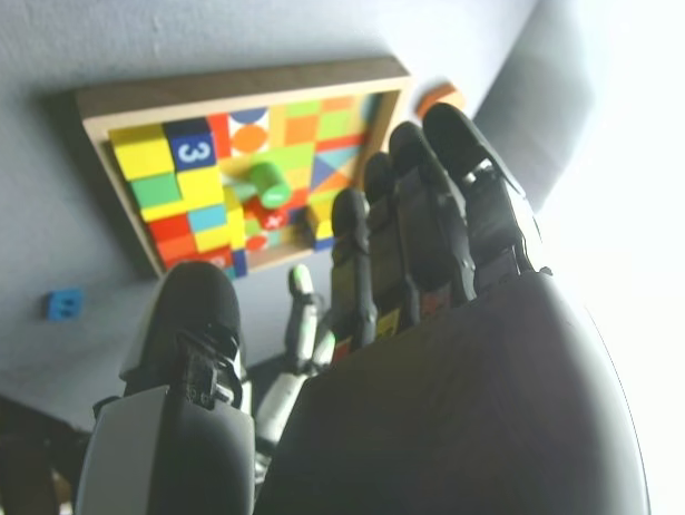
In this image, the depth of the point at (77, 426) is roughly 54.2 cm.
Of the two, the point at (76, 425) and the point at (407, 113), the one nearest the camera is the point at (407, 113).
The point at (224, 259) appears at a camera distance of 37.7 cm.
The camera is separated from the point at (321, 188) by 38.4 cm.
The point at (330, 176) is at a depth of 37.5 cm.
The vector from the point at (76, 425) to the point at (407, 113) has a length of 61.3 cm.
